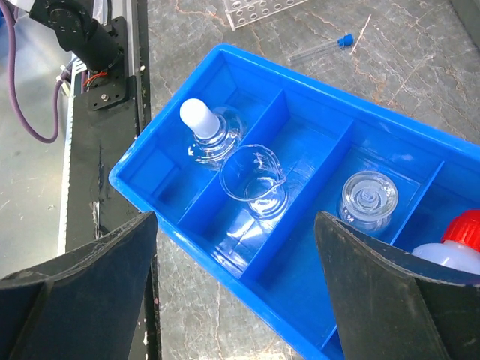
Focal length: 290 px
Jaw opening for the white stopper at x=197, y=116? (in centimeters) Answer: My estimate is 2.6 centimeters.
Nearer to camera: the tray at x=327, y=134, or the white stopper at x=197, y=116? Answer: Going with the white stopper.
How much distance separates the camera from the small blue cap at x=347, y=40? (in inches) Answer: 14.7 inches.
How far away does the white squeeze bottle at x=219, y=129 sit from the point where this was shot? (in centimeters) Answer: The white squeeze bottle at x=219, y=129 sits about 30.7 centimeters away.
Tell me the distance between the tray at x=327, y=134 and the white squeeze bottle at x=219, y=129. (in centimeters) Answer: Approximately 12.4 centimeters.
